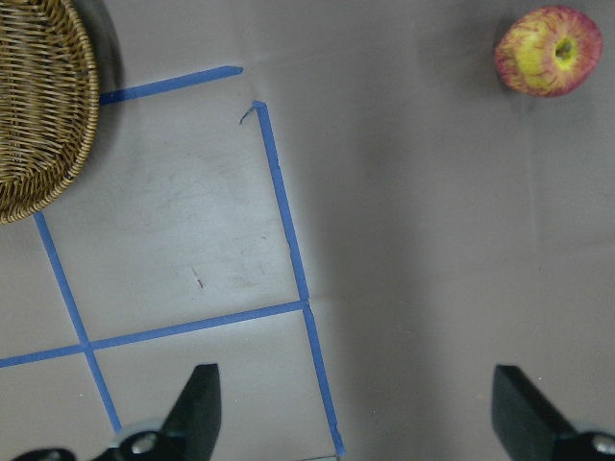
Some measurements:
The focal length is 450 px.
Could you estimate how far point (471,82) is from the camera? Give it in centimetres. Leave out the unit.
40.1
Point (417,165) to point (434,74), how far? Give it in centimetres. Leave out the unit.
8.2
Is point (119,234) more distant from the camera than 22 cm? (yes/no)
Yes.
Point (471,82) is how far from point (119,234)? Give it in centimetres. Leave out the unit.
36.1
the depth at point (434,74)? Give it in centimetres. Leave out the unit.
39.9
What is the distance between the camera and point (298,336)? Give it in centimetres. Leave out the unit.
47.1
